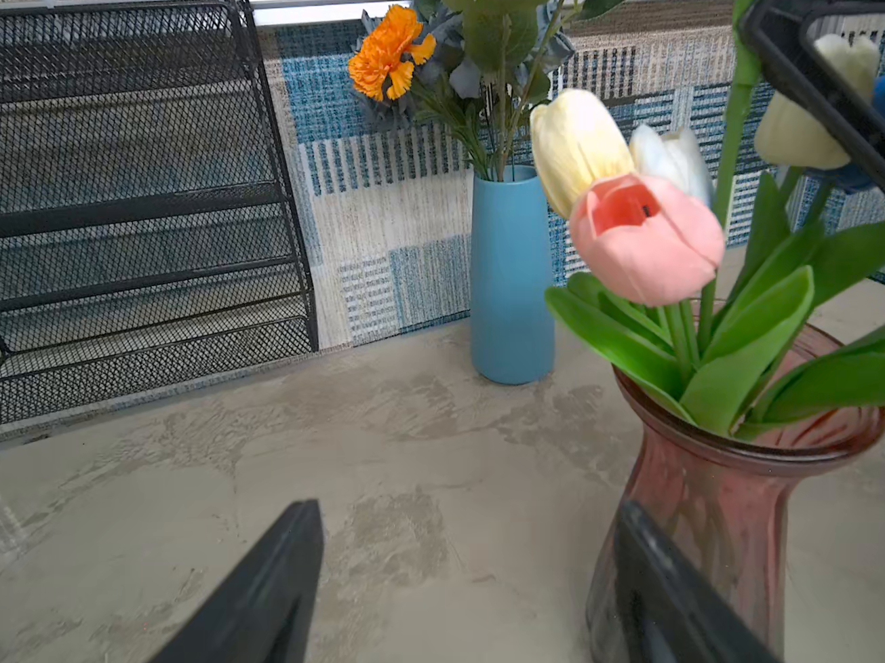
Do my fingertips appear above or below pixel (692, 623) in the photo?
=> The fingertips appear above pixel (692, 623) in the photo.
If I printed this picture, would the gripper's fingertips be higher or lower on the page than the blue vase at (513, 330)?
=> In the picture, the gripper's fingertips appear lower than the blue vase at (513, 330).
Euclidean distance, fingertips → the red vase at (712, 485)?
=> I estimate 0.136 metres.
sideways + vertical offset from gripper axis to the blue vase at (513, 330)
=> Aligning the claw with the blue vase at (513, 330) in the gripper's own frame takes 0.058 metres to the right and 0.186 metres down.
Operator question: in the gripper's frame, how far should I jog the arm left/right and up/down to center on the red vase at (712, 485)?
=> To line the gripper up with the red vase at (712, 485) in its own frame, it should move 0.101 metres to the right and 0.067 metres down.
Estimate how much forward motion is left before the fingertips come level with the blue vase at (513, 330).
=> About 0.339 metres along the axis.
